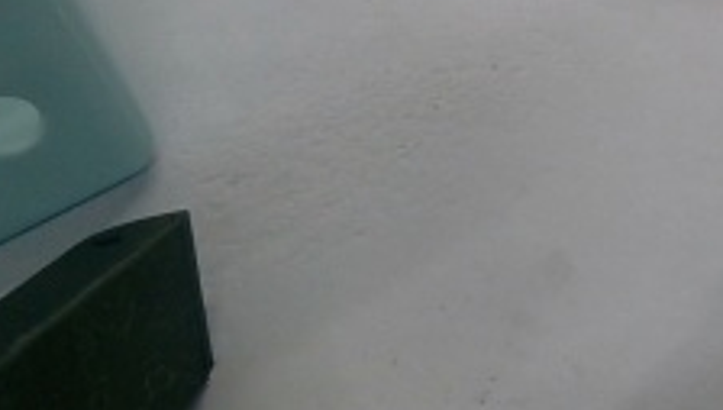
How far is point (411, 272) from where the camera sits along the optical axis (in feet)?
0.341

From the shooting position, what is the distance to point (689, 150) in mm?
108

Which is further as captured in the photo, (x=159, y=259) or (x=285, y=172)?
(x=285, y=172)

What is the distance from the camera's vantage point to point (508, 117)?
4.57 inches

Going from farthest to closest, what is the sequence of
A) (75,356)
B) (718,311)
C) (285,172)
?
(285,172) > (718,311) > (75,356)

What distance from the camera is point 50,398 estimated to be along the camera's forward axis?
65 mm

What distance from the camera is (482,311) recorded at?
99 millimetres

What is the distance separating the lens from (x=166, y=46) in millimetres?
133

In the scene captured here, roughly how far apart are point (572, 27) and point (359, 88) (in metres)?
0.040

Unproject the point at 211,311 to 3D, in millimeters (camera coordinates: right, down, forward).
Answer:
(-21, 16, 106)

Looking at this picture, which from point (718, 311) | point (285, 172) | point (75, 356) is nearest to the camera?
point (75, 356)

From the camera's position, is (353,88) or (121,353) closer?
(121,353)

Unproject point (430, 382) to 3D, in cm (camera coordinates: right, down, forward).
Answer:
(1.0, 2.4, 9.5)

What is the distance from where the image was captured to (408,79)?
0.123 m

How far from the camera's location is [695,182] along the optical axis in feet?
0.345

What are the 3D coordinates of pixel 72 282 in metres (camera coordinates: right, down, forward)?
(-0.028, 0.008, 0.074)

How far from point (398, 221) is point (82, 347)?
0.169ft

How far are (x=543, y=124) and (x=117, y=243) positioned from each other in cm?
6.7

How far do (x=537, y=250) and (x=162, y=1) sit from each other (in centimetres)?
8.3

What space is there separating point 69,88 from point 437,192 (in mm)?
51

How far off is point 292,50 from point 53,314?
0.073 m

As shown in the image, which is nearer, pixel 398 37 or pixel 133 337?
pixel 133 337

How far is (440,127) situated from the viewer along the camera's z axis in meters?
0.117
